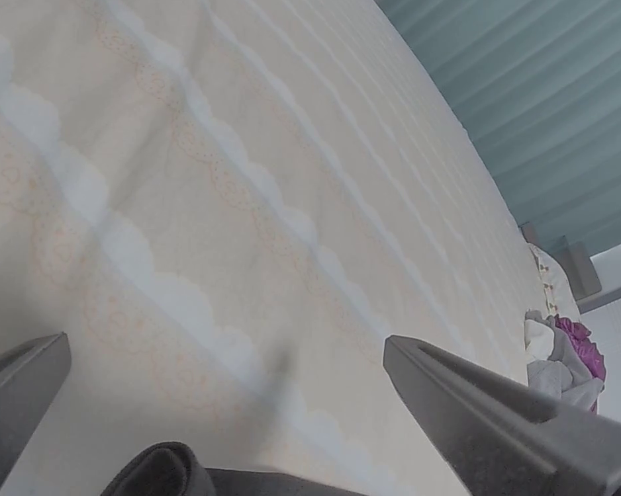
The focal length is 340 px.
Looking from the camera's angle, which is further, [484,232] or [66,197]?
[484,232]

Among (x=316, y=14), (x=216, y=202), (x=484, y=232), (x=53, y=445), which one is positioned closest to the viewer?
(x=53, y=445)

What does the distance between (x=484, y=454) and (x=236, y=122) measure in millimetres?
162

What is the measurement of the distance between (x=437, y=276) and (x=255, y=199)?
0.22m

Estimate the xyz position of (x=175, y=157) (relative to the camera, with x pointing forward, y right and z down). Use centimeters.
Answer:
(12.4, -5.3, -3.5)

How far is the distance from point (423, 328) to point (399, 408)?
7.4cm

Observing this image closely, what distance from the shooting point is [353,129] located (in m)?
0.28

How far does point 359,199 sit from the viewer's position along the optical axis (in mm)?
243

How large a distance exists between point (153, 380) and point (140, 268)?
0.04 m

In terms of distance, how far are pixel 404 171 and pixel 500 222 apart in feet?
2.14

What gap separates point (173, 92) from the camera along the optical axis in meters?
0.13

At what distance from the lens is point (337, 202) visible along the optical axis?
216 mm

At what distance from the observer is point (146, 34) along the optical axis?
130 millimetres

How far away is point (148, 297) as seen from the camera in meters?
0.10

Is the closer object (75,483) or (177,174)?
(75,483)

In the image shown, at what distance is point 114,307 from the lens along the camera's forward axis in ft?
0.29

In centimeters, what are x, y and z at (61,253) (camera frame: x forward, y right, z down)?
(8.0, -6.8, 0.4)

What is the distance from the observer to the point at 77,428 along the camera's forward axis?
0.07 metres

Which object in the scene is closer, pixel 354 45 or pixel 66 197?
pixel 66 197

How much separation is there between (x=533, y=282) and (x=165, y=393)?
1179 mm

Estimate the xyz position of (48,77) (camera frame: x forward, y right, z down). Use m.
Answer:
(0.086, -0.089, -0.057)

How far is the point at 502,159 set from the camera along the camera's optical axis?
1.50m

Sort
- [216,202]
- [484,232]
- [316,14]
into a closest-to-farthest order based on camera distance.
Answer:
[216,202] < [316,14] < [484,232]
